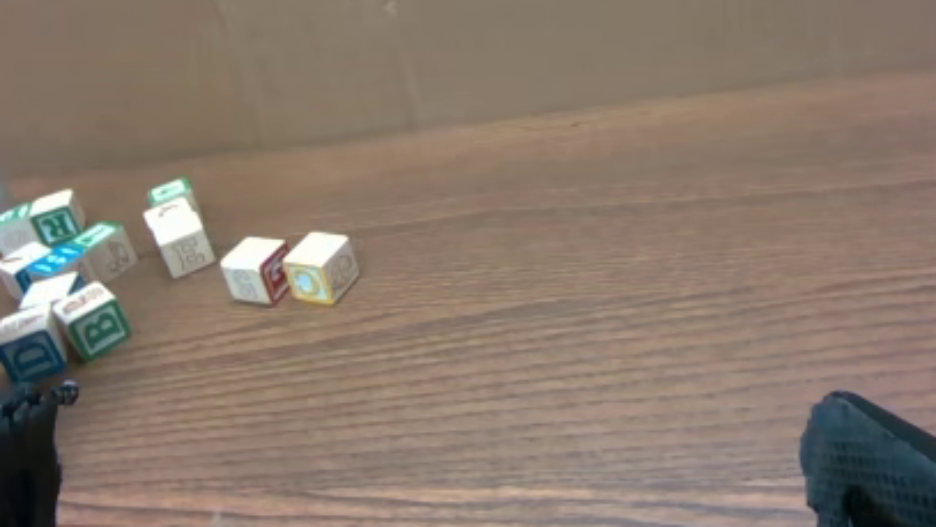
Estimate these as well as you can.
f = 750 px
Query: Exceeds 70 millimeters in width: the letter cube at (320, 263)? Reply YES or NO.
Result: NO
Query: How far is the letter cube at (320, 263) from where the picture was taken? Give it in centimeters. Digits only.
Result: 43.2
